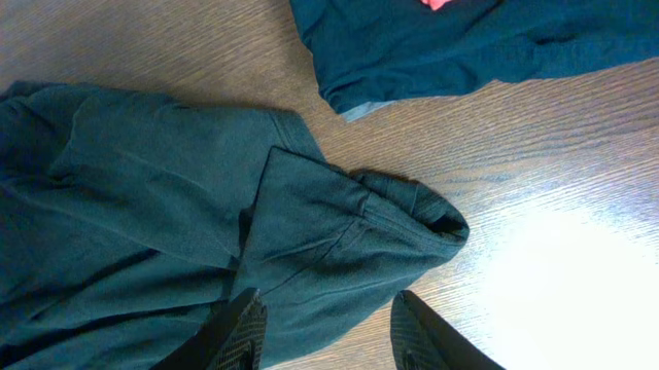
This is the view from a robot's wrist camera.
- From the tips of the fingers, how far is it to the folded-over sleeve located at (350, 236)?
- Distance is 183 millimeters.
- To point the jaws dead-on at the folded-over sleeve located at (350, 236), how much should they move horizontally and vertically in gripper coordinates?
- Move 19 millimeters to the right and 83 millimeters down.
